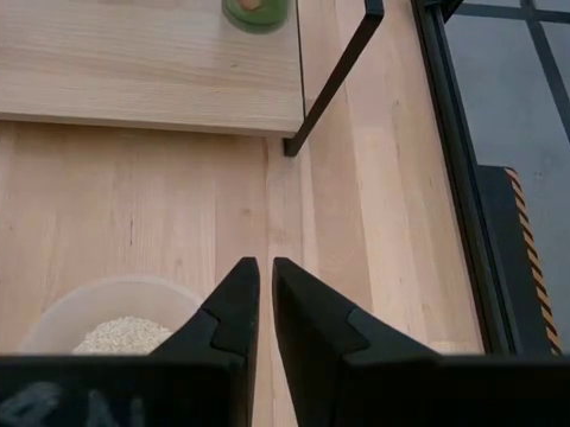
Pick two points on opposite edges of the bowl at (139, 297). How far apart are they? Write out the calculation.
True size ~ 11.4 cm
Edges: (33, 328), (193, 294)
Size in the image = sqrt((193 - 33)**2 + (328 - 294)**2) = 164 px
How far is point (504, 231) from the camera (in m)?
0.367
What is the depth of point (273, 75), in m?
0.360
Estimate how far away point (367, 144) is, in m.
0.399
